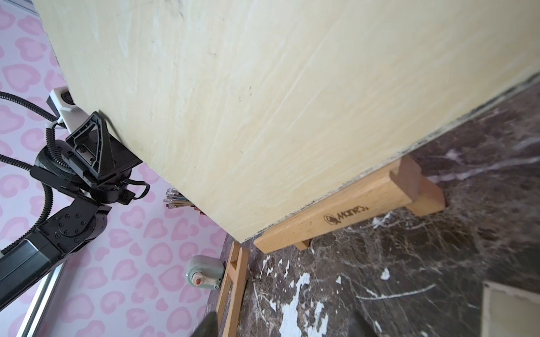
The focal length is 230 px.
Operator: Find out if pixel (398, 23) is farther than 5 centimetres from the camera
(yes/no)
Robot: Yes.
Operator: What's the camera depth reading for the small upright easel at (345, 205) (cm)? Round it. Don't use digits.
Robot: Fourteen centimetres.
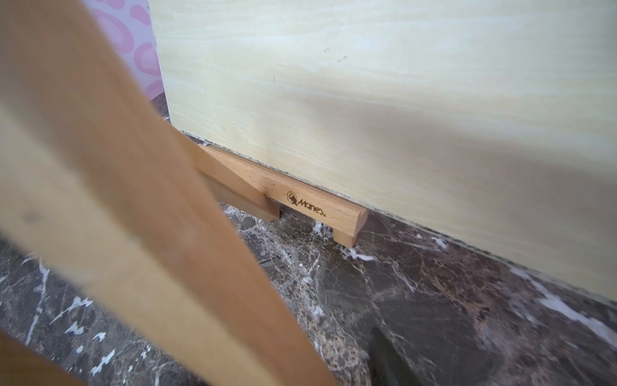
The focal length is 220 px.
Operator: Find out if pixel (481, 155) is farther than 6 centimetres from the camera
(yes/no)
Robot: Yes.
Operator: What's the camera depth reading for pixel (444, 17) (cm)? Round it. Don't use digits.
Robot: Ten centimetres.
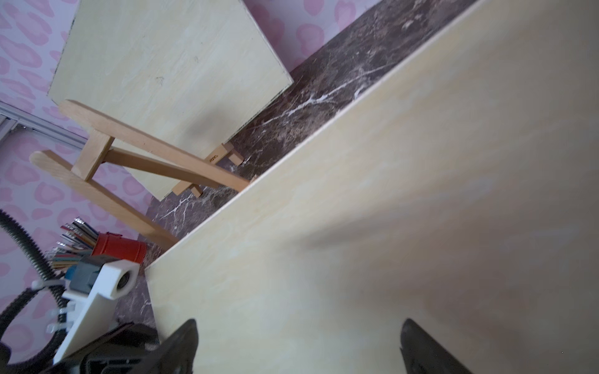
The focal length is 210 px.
Operator: Find out if pixel (431, 122) is farther than 30 centimetres from the camera
(yes/no)
Robot: No.
Operator: What's the camera depth reading for pixel (337, 224) (cm)? Round it. Don't use digits.
Robot: Fourteen centimetres.
